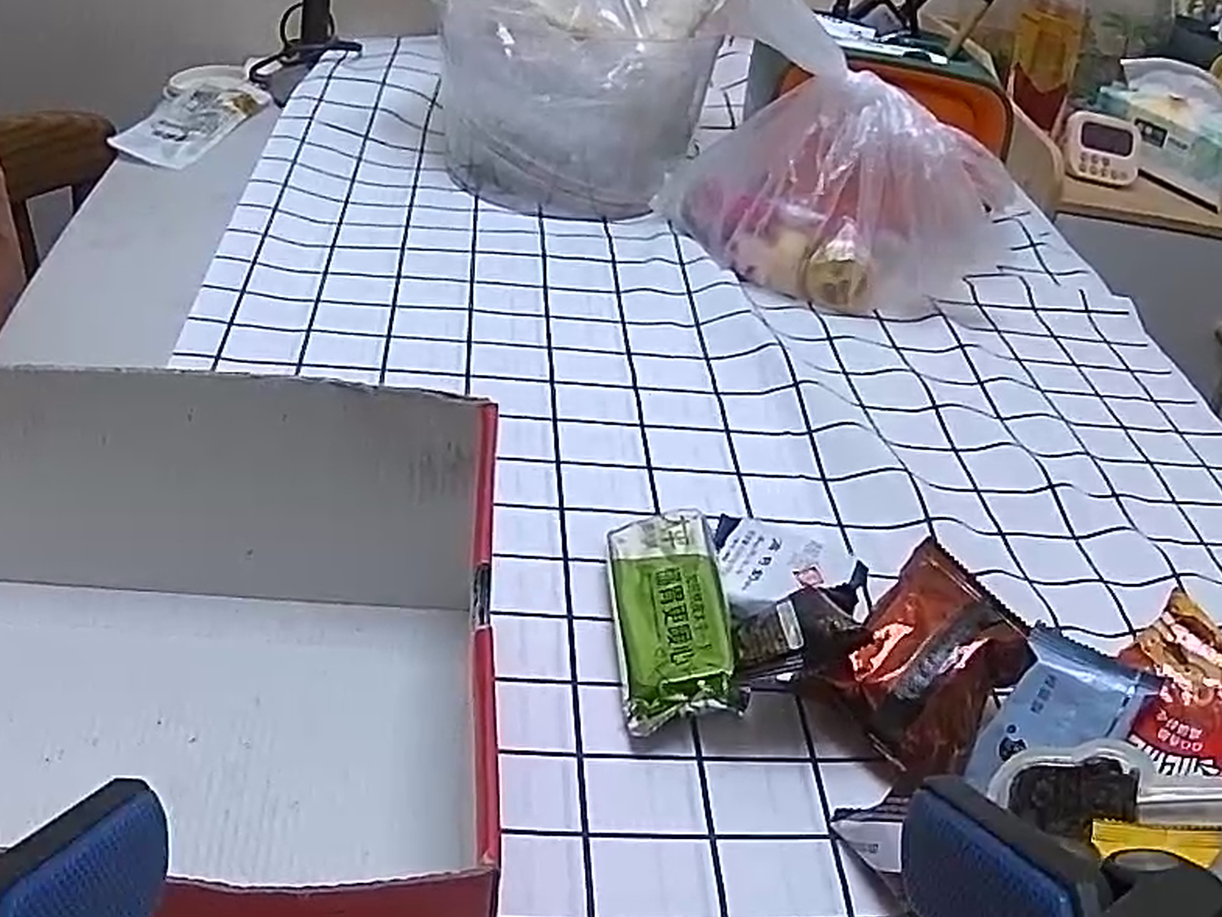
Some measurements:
### Distance from the brown foil packet @ (942, 651) to the green packet @ (667, 587)?
0.115 meters.

### how wide the green packet @ (667, 587) is?
0.045 meters.

### what depth is the green packet @ (667, 587) at
0.474 meters.

